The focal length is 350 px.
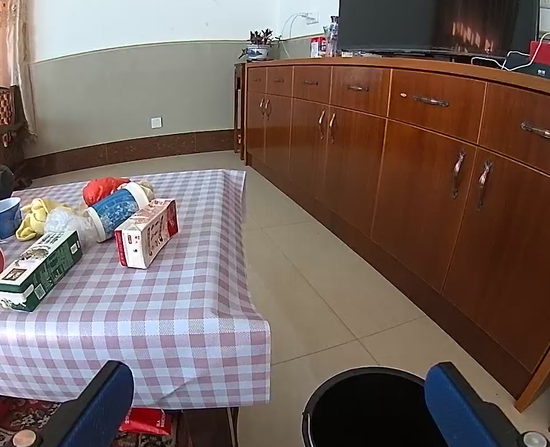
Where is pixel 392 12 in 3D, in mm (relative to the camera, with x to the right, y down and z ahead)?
(513, -957, 1298)

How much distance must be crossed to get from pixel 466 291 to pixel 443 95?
550 mm

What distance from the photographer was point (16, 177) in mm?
2111

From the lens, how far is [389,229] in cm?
116.6

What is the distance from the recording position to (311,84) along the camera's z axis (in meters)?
1.532

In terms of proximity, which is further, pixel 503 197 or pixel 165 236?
pixel 503 197

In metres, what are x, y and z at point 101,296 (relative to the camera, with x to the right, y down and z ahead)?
(-0.190, 0.076, 0.343)

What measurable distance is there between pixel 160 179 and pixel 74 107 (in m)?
2.342

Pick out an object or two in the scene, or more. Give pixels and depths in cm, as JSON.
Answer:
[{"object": "black bin", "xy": [374, 446], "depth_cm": 56.7}]

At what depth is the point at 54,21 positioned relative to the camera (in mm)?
2050

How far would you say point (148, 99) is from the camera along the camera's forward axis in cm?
262.7

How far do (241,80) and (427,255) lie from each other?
80.43 inches

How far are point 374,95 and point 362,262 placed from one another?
63.5 cm

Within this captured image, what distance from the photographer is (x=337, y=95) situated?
134.2 cm

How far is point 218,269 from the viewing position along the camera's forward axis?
1.325 ft

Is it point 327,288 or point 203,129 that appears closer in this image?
point 327,288

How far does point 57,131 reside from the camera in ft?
7.976

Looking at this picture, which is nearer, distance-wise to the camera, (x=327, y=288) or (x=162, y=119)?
(x=327, y=288)
